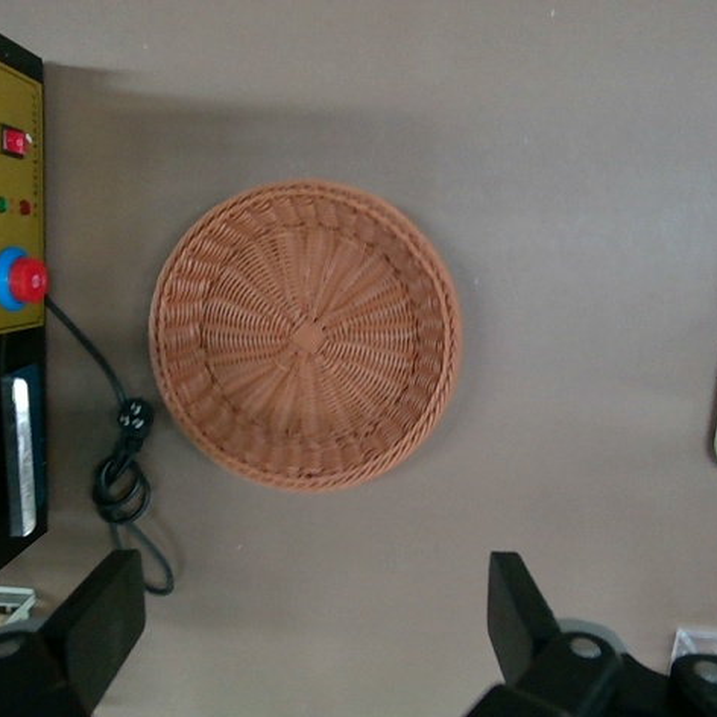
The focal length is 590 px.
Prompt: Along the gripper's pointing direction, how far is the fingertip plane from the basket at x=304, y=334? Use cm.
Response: 43.1 centimetres more.

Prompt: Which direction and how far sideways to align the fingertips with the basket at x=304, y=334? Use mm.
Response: About 44 millimetres left.

